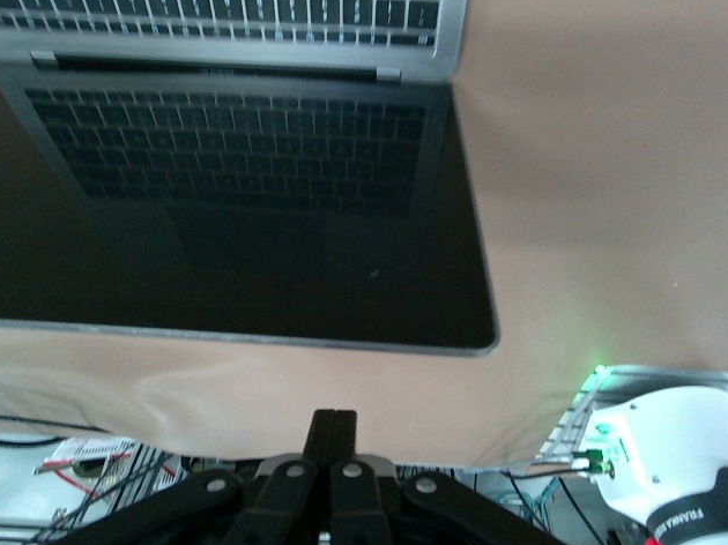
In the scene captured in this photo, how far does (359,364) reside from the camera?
49.8 centimetres

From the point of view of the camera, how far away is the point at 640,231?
0.361 m

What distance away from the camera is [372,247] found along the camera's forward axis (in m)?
0.173

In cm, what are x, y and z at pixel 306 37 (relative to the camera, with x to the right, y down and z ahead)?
(-3.4, -14.2, 26.8)

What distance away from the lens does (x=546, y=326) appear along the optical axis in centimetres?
44.2

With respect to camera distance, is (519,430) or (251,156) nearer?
(251,156)

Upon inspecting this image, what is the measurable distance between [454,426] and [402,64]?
0.456 metres

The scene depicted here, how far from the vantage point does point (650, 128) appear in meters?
0.304

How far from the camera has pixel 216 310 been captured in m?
0.149

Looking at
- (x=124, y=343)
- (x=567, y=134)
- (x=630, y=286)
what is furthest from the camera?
(x=124, y=343)

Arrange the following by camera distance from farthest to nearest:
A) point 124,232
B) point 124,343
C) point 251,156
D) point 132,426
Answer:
point 132,426 → point 124,343 → point 251,156 → point 124,232

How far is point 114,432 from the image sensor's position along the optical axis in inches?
24.98

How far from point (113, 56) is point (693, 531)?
615mm

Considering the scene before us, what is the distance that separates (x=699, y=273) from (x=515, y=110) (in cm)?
23.9

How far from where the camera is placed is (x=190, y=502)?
0.102 metres

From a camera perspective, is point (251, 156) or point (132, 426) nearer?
point (251, 156)

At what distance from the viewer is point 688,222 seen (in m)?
0.353

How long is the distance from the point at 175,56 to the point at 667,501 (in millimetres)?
582

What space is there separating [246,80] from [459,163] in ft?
0.489

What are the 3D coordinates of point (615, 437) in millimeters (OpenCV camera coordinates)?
(293, 192, 514)

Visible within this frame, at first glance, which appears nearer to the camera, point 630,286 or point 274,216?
point 274,216

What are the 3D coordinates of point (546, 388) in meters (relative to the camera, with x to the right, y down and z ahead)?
(0.210, 0.134, 0.514)

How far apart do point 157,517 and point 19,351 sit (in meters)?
0.551
